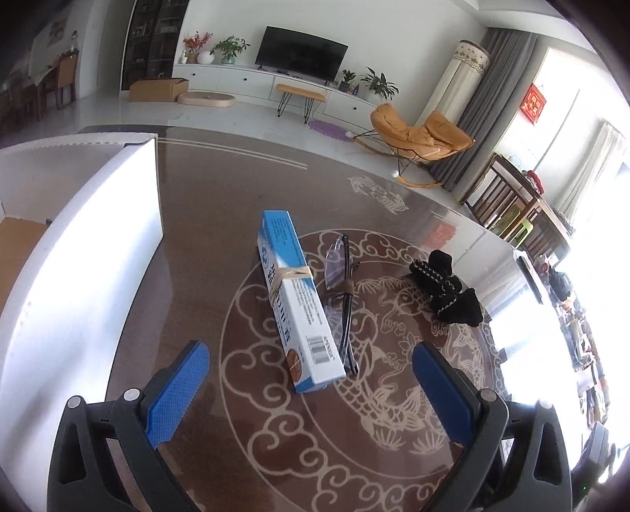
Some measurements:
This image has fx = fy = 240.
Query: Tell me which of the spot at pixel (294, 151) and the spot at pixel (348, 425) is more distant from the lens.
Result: I think the spot at pixel (294, 151).
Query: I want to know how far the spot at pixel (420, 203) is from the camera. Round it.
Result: I'd say 43 cm.
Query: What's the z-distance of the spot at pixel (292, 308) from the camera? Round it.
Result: It's 15 cm away.
